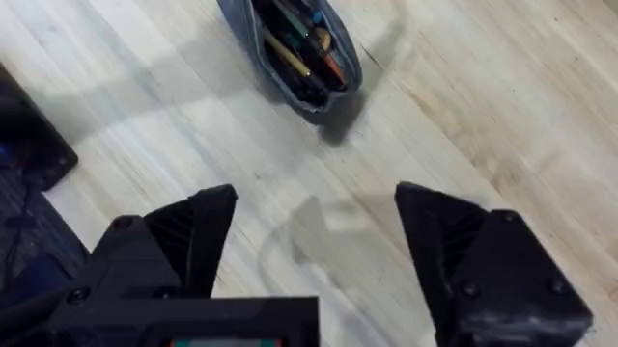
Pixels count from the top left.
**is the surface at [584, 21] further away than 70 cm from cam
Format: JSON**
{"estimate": false}

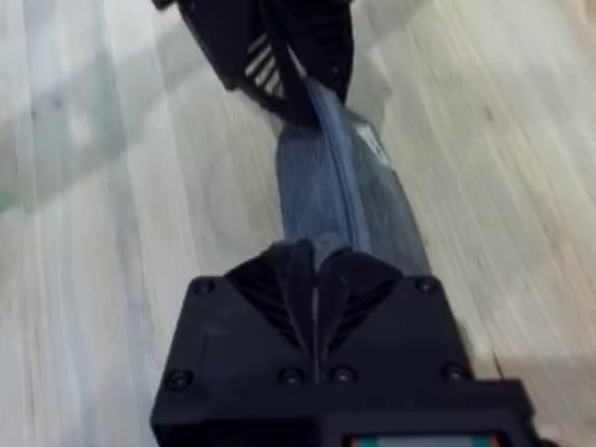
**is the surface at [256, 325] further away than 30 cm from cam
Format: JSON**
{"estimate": false}

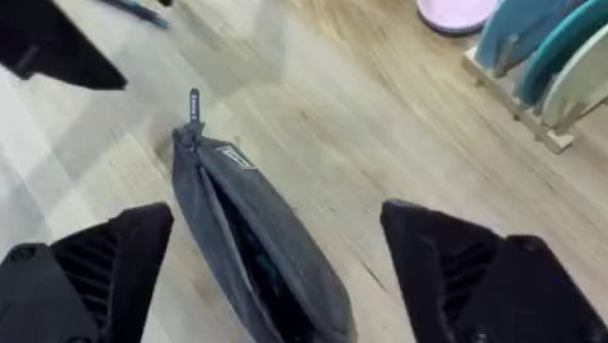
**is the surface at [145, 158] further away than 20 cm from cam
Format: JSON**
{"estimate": true}

